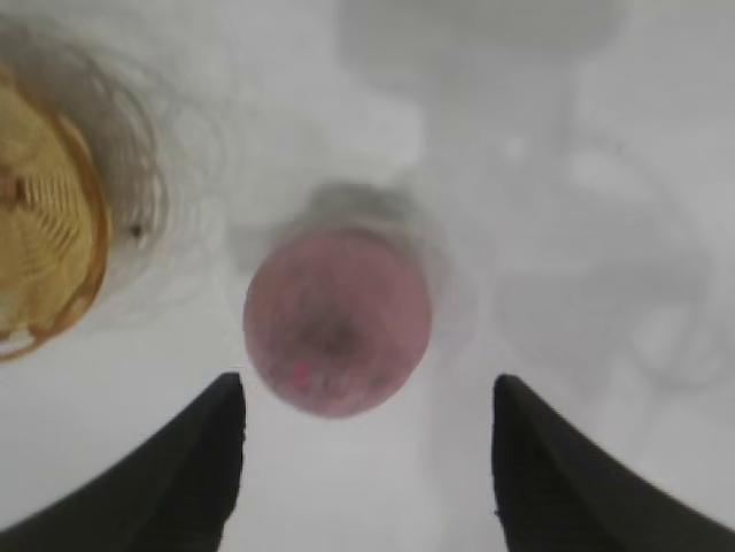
Compared with pixel (647,237), is pixel (67,374) farther from the camera?
A: Yes
B: No
=> A
Between pixel (360,343) and pixel (250,378), what's the distance?
A: 38 mm
B: 284 mm
C: 74 mm
D: 145 mm
=> C
I need to know: is pixel (118,283) nearer the camera than pixel (360,343) is?
A: No
B: Yes
=> A
Report the depth value at pixel (250,378).
A: 391 mm
B: 234 mm
C: 84 mm
D: 140 mm
=> B
Please compute the straight-line distance between pixel (67,374) and pixel (118,283).
A: 197 mm
B: 379 mm
C: 102 mm
D: 53 mm
=> D
